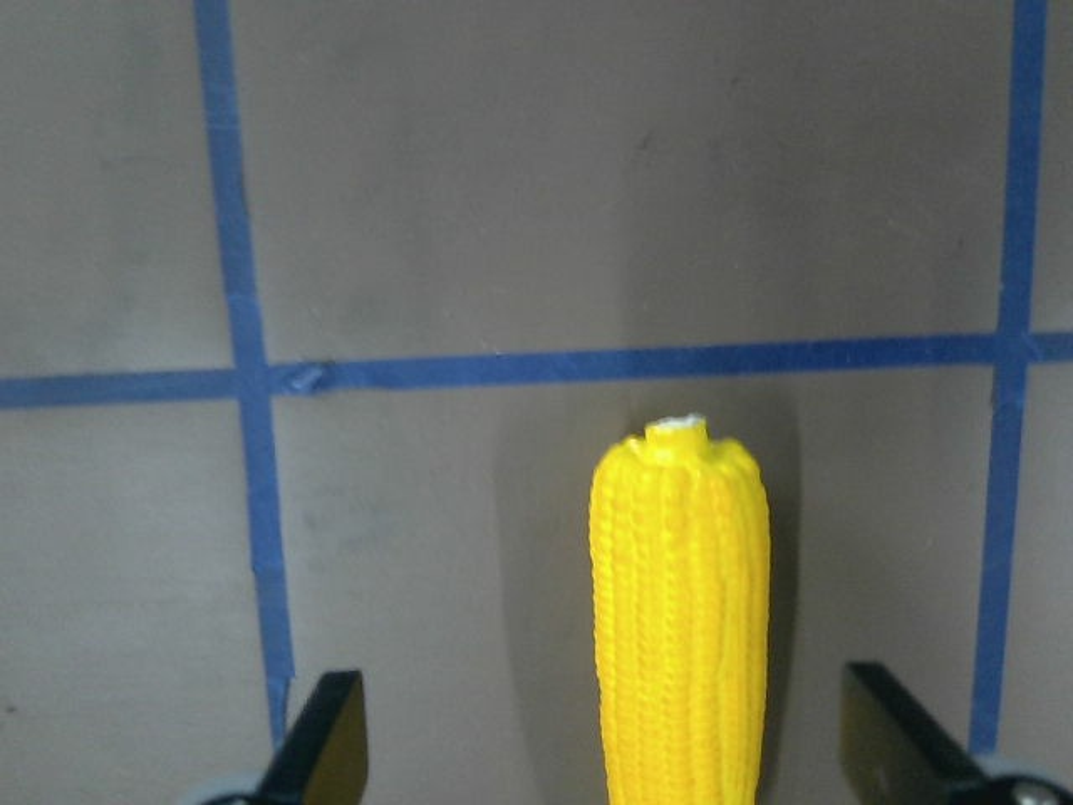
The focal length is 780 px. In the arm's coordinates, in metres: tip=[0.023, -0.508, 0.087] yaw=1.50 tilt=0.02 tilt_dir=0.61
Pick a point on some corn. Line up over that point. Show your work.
Corn: pixel (679, 545)
Where the gripper would land: (575, 549)
Error right in the picture ≈ 0.025 m
Error up in the picture ≈ 0.015 m
Picture right, in the arm's axes = (cos(yaw), sin(yaw)) = (cos(1.50), sin(1.50)) = (0.071, 0.997)
Picture up, in the arm's axes = (-sin(yaw), cos(yaw)) = (-0.997, 0.071)
Move = error right × picture right + error up × picture up = 0.025 × (0.071, 0.997) + 0.015 × (-0.997, 0.071) = (-0.013, 0.026) m
Target = tip + move = (0.023, -0.508) + (-0.013, 0.026) = (0.010, -0.482) m
Distance to move = √((-0.013)² + 0.026²) = 0.029 m
Lined up before moving (within 0.02 m)? 0.029 ≥ 0.02, so no
